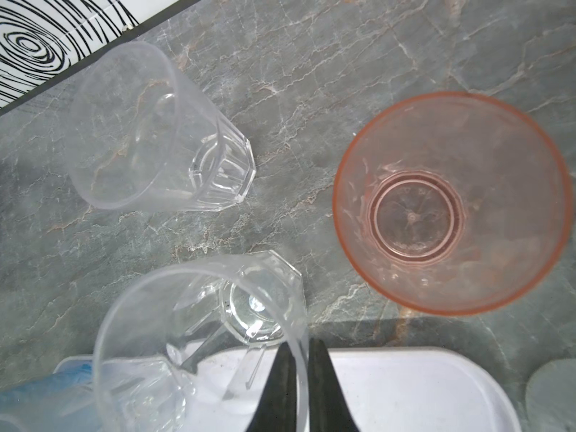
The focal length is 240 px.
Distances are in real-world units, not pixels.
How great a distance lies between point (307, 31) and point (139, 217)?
220 mm

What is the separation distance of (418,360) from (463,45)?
188mm

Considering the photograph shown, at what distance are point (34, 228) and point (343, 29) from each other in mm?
402

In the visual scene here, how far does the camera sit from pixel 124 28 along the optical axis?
0.309m

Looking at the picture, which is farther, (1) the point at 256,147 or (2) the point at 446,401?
(1) the point at 256,147

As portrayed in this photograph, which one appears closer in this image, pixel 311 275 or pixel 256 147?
pixel 311 275

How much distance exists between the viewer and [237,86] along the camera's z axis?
21.6 centimetres

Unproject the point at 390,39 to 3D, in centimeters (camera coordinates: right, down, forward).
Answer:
(7.4, -11.8, 16.9)

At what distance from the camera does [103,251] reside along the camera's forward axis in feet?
0.858

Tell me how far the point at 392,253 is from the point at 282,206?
0.281ft

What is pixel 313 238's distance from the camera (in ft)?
0.585

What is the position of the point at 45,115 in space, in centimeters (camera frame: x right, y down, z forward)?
(-30.8, -11.9, 32.4)

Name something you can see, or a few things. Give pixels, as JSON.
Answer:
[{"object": "see-through pink tumbler", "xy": [452, 201]}, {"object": "short clear faceted tumbler", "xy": [257, 295]}]

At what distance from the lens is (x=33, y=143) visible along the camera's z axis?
0.329m

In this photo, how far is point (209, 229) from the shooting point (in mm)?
214

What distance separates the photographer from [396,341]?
0.152m

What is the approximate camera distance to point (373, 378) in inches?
5.93

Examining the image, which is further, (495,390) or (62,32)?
(62,32)
